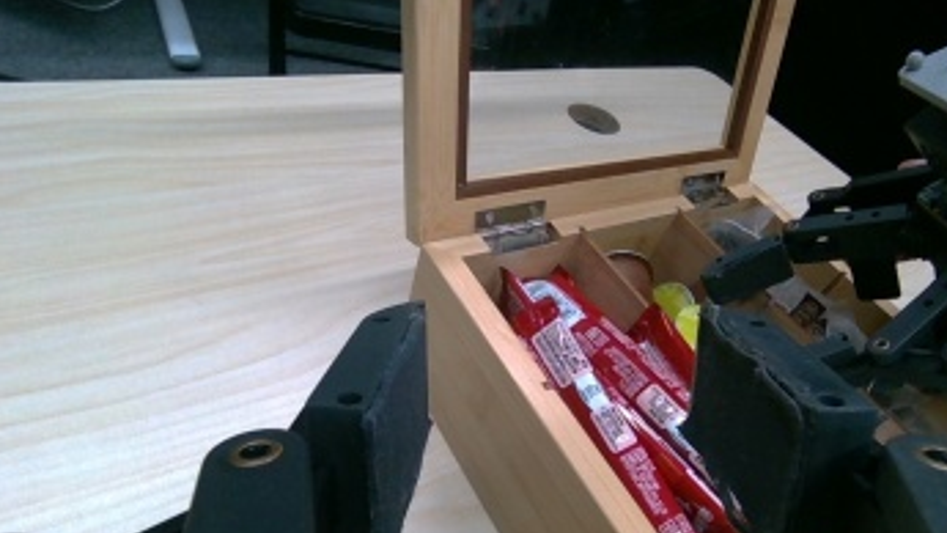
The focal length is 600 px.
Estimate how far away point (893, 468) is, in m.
0.066
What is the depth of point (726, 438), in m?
0.091
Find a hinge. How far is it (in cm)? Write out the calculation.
Position in the image: (511, 226)
Endpoints: (508, 206), (516, 249)
Span in the image = √((516 - 508)² + (249 - 206)²) = 44 px
Real span ≈ 2.0 cm
Depth = focal length × real span / span in the image = 600 × 2.0 / 44 = 27.3 cm
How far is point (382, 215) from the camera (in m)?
0.363
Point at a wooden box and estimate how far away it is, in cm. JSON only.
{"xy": [506, 163], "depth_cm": 26.4}
